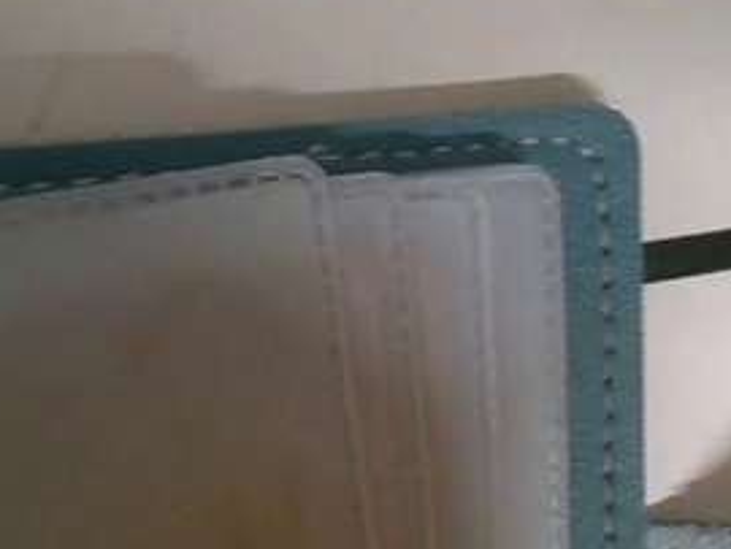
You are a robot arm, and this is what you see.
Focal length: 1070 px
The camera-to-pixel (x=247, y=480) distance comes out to 8 cm.
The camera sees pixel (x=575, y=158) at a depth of 9 cm.
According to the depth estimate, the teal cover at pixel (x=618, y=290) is 9 cm from the camera.
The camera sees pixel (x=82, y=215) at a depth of 8 cm.
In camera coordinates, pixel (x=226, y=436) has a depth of 8 cm.
